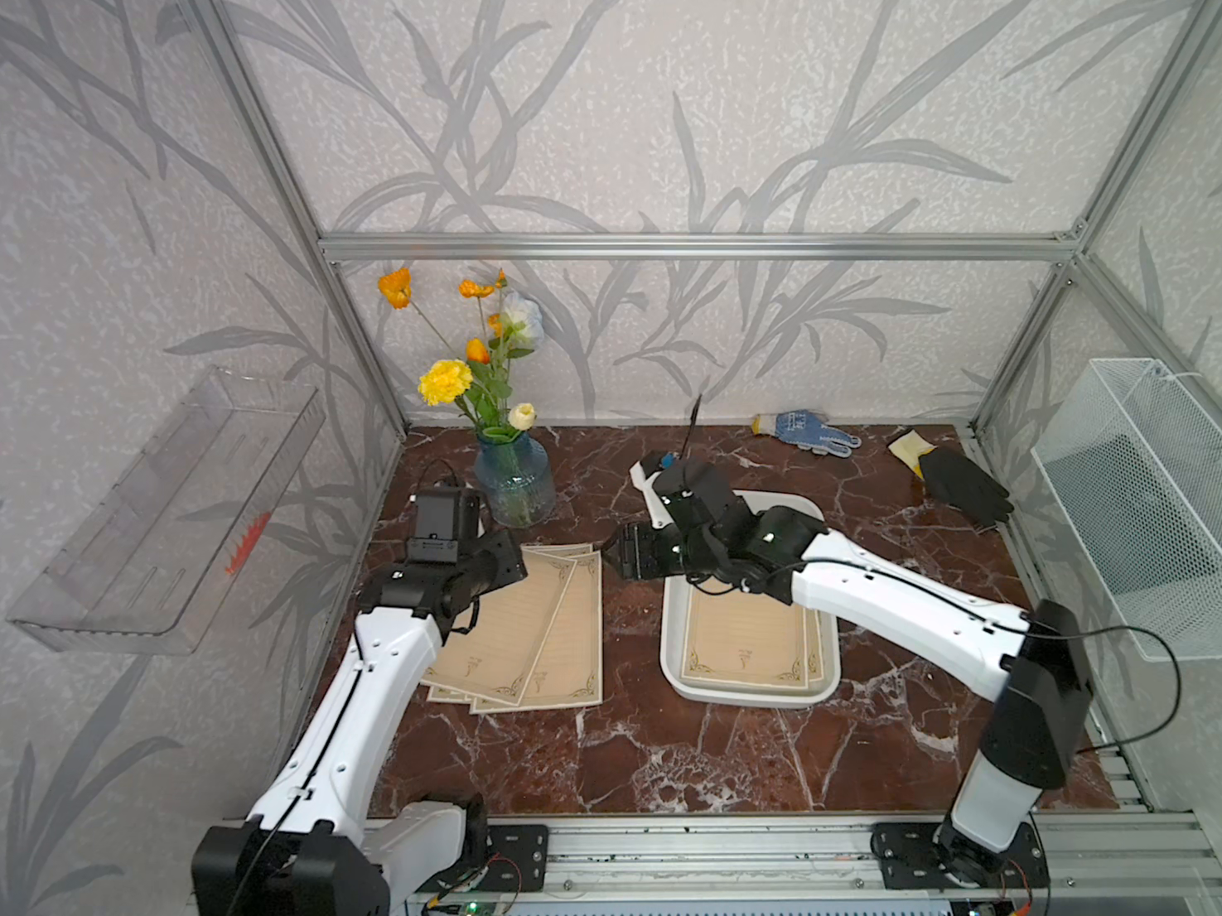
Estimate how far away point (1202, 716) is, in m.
0.774
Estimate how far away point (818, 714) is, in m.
0.871
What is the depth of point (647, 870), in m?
0.750
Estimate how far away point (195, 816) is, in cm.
74.4
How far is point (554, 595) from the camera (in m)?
0.985
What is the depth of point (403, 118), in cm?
83.5
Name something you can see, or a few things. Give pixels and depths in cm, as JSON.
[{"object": "glass vase with flowers", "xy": [517, 483], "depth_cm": 100.0}, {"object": "blue dotted work glove", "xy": [796, 427], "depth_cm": 120.3}]
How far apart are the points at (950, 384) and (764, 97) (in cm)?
67.0
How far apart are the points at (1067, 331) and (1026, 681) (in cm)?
82.6
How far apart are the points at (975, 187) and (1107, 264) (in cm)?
23.7
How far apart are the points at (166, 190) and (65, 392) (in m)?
0.272
